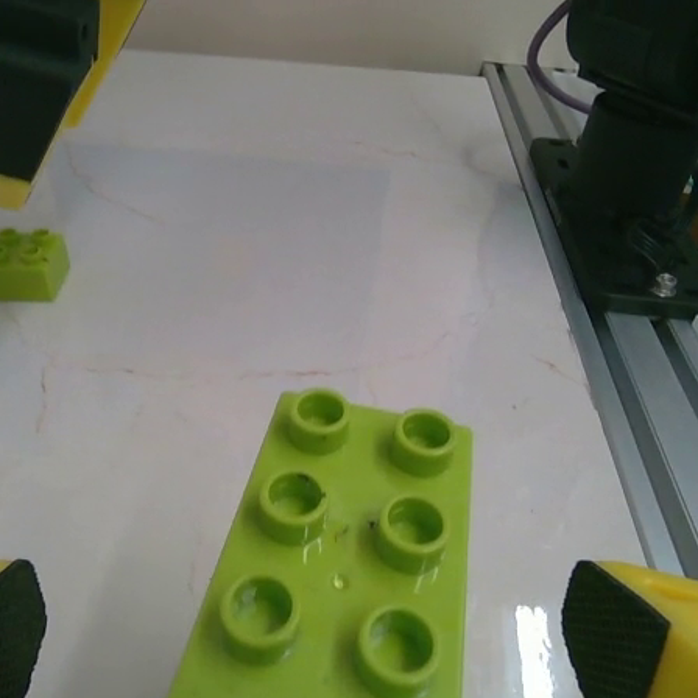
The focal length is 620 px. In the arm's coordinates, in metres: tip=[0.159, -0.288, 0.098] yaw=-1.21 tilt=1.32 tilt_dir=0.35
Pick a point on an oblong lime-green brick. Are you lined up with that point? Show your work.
Oblong lime-green brick: pixel (340, 585)
Where the gripper would land, going straight down: (303, 593)
Gap right in the picture ≈ 0.003 m
Gap up in the picture ≈ -0.008 m
Picture right, in the arm's axes = (cos(yaw), sin(yaw)) = (cos(-1.21), sin(-1.21)) = (0.353, -0.936)
Picture up, in the arm's axes = (-sin(yaw), cos(yaw)) = (0.936, 0.353)
Move = gap right · picture right + gap up · picture up = 0.003 · (0.353, -0.936) + (-0.008) · (0.936, 0.353) = (-0.006, -0.006) m
Target = tip + move = (0.159, -0.288) + (-0.006, -0.006) = (0.153, -0.294) m
Length of the move = √((-0.006)² + (-0.006)²) = 0.008 m
Lined up (within 0.02 m)? 0.008 < 0.02, so yes
